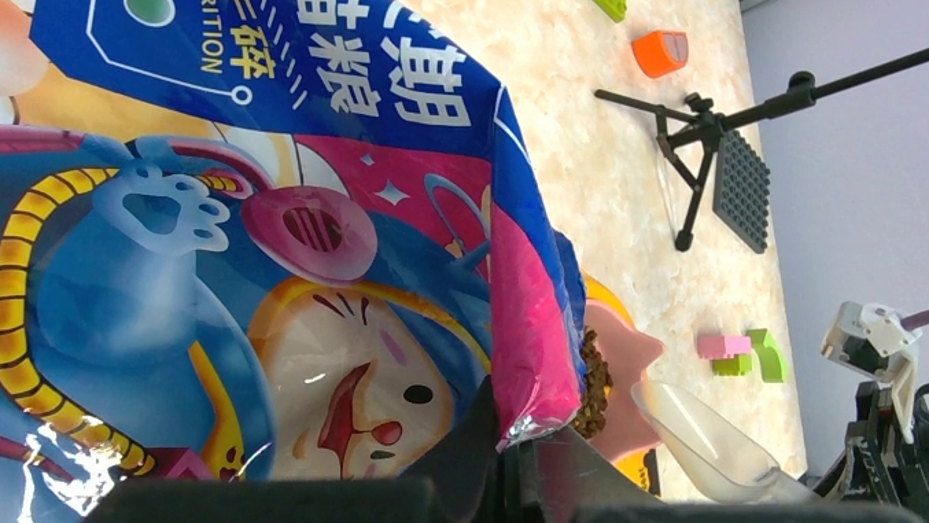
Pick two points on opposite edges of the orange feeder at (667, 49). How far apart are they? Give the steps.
Actual size ≈ 5.7 cm
Opposite edges: (637, 62), (686, 42)
Apparent size = √((686 - 637)² + (62 - 42)²) = 53 px
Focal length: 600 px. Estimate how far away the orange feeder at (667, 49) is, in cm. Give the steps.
Distance from the camera = focal length × actual size / apparent size = 600 × 5.7 / 53 = 64.5 cm
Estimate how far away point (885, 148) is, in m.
0.780
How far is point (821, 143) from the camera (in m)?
0.834
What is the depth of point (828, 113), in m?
0.822
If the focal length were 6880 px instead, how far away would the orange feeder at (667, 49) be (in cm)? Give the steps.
Distance from the camera = focal length × actual size / apparent size = 6880 × 5.7 / 53 = 739.9 cm
